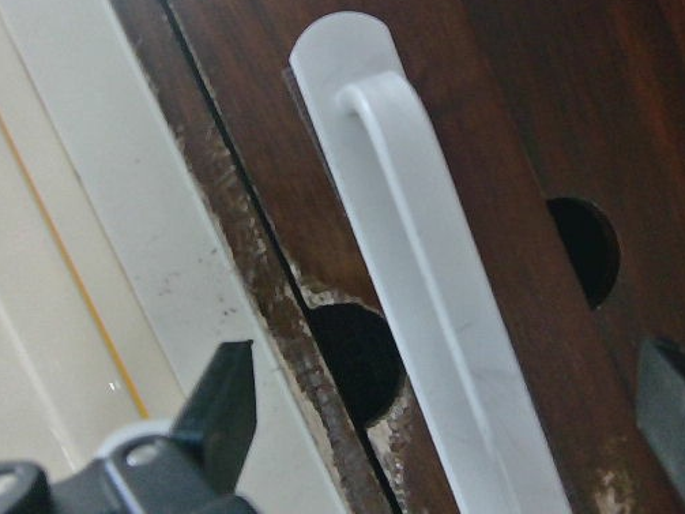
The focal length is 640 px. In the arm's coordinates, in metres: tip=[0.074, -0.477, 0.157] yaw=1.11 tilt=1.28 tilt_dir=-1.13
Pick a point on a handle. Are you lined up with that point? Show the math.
Handle: at (431, 310)
Going straight down, the gripper lands at: (455, 334)
Offset right in the picture ≈ -0.010 m
Offset up in the picture ≈ -0.008 m (measured in the arm's xy plane; from this camera angle, the point appears above the landing spot)
Picture right, in the arm's axes = (cos(yaw), sin(yaw)) = (cos(1.11), sin(1.11)) = (0.445, 0.896)
Picture up, in the arm's axes = (-sin(yaw), cos(yaw)) = (-0.896, 0.445)
Move = offset right × picture right + offset up × picture up = -0.010 × (0.445, 0.896) + (-0.008) × (-0.896, 0.445) = (0.003, -0.013) m
Target = tip + move = (0.074, -0.477) + (0.003, -0.013) = (0.077, -0.490) m
Length of the move = √(0.003² + (-0.013)²) = 0.013 m
Lined up (within 0.02 m)? 0.013 < 0.02, so yes
